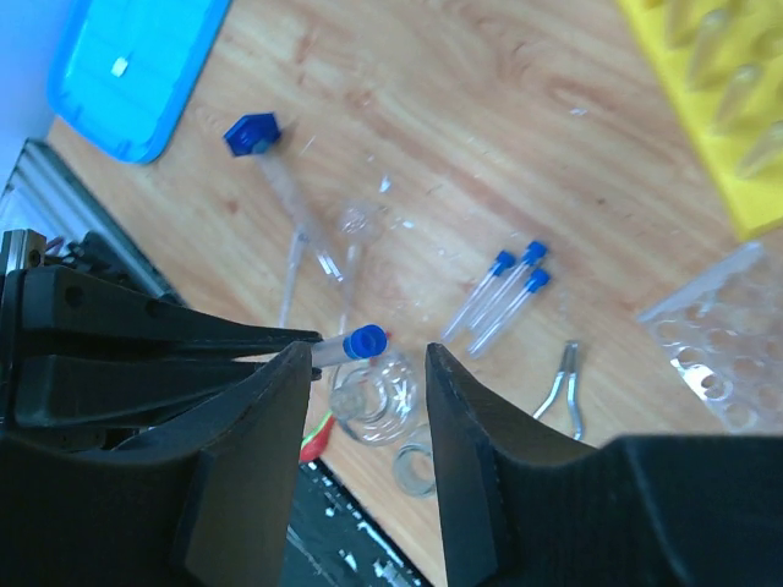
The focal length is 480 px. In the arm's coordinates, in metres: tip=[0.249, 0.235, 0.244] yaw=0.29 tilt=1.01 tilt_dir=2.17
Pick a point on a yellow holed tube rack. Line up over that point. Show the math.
Yellow holed tube rack: at (713, 43)
Where the gripper would land: (511, 337)
Gap right in the picture ≈ 0.124 m
Gap up in the picture ≈ 0.159 m
Picture right, in the arm's axes = (cos(yaw), sin(yaw)) = (cos(0.29), sin(0.29)) = (0.958, 0.286)
Picture up, in the arm's axes = (-sin(yaw), cos(yaw)) = (-0.286, 0.958)
Move = gap right * picture right + gap up * picture up = 0.124 * (0.958, 0.286) + 0.159 * (-0.286, 0.958) = (0.073, 0.188) m
Goal = tip + move = (0.249, 0.235) + (0.073, 0.188) = (0.322, 0.423) m
Distance to move = sqrt(0.073^2 + 0.188^2) = 0.202 m
Lined up already (within 0.02 m)? 0.202 >= 0.02, so no
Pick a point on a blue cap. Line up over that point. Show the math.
Blue cap: at (253, 133)
Where the gripper would land: (511, 337)
Gap right in the picture ≈ -0.219 m
Gap up in the picture ≈ 0.181 m
Picture right, in the arm's axes = (cos(yaw), sin(yaw)) = (cos(0.29), sin(0.29)) = (0.958, 0.286)
Picture up, in the arm's axes = (-sin(yaw), cos(yaw)) = (-0.286, 0.958)
Move = gap right * picture right + gap up * picture up = -0.219 * (0.958, 0.286) + 0.181 * (-0.286, 0.958) = (-0.262, 0.111) m
Goal = tip + move = (0.249, 0.235) + (-0.262, 0.111) = (-0.013, 0.346) m
Distance to move = sqrt((-0.262)^2 + 0.111^2) = 0.285 m
Lined up already (within 0.02 m)? 0.285 >= 0.02, so no
